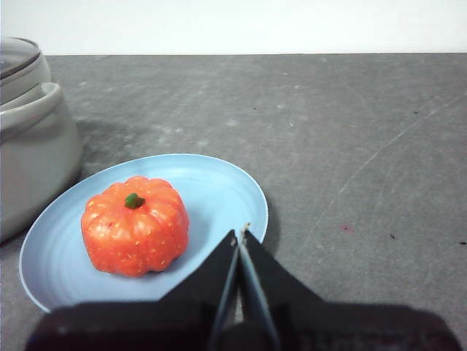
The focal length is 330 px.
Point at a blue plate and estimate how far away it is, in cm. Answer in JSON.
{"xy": [222, 197], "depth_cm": 32.6}
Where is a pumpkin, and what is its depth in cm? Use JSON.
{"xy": [133, 223], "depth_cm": 23.2}
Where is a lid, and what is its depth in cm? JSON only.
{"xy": [18, 53], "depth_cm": 35.5}
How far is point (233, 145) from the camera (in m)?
0.419
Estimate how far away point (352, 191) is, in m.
0.327
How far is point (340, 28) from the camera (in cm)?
68.4
